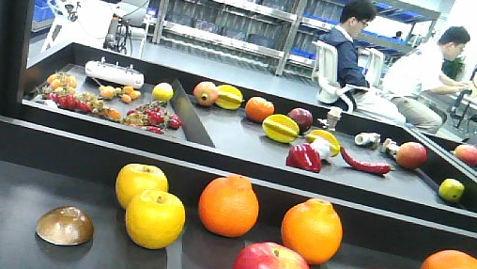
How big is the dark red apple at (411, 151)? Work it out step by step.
Physical span ≈ 7.5 cm
Endpoints: (411, 142), (411, 168)
Span in the image = 168 - 142 = 26 px
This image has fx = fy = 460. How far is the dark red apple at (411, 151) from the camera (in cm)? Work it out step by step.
Distance from the camera = focal length * physical span / span in the image = 460 * 7.5 / 26 = 132.7 cm
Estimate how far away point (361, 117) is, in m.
1.545
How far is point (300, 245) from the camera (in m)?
0.696
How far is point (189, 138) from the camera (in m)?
1.118
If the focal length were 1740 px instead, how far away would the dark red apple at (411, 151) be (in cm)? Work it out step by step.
Distance from the camera = focal length * physical span / span in the image = 1740 * 7.5 / 26 = 501.9 cm
